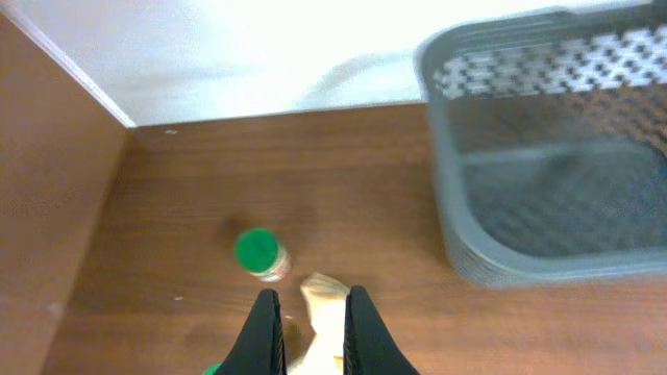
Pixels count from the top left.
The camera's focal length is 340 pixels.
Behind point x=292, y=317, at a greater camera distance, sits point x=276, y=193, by 0.111 m.
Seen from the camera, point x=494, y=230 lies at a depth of 0.542 m.
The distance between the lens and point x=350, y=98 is 0.706 m.
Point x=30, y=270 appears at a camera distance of 0.555 m.
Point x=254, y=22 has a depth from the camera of 0.555 m.
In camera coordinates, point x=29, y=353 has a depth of 0.547 m.
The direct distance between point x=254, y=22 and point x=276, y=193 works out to 0.300 m.
